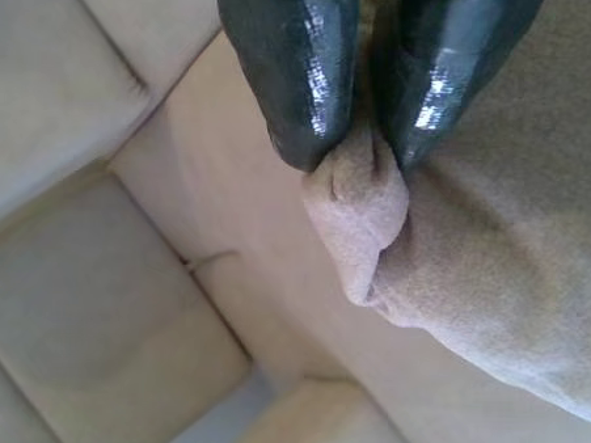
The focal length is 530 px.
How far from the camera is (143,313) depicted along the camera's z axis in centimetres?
114.5

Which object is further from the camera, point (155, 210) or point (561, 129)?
point (155, 210)

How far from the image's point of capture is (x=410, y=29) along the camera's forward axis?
0.203 feet

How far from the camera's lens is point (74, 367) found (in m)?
1.031

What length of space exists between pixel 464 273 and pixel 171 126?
82.4 cm

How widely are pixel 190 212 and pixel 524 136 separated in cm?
88.0

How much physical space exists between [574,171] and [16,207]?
2.808 feet

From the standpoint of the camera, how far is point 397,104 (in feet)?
0.236

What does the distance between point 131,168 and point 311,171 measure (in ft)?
3.234

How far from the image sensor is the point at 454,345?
11.3 centimetres

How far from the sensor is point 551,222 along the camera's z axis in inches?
4.03

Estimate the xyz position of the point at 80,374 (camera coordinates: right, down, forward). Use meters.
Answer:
(-0.410, 0.290, 1.033)

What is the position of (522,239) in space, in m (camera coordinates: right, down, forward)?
(0.045, 0.003, 0.104)

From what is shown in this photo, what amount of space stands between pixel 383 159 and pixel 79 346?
42.95 inches

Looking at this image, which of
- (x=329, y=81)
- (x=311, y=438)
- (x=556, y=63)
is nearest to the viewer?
(x=329, y=81)

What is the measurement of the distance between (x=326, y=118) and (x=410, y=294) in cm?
4.8

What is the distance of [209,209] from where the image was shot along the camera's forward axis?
909 millimetres

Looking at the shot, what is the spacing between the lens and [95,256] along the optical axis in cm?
112.5

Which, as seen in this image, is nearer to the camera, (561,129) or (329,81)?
(329,81)

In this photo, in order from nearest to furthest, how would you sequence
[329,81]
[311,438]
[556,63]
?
[329,81], [556,63], [311,438]

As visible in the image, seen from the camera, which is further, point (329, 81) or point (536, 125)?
point (536, 125)

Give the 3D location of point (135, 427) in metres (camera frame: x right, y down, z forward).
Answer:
(-0.312, 0.402, 1.061)

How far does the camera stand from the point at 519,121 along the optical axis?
3.97 inches
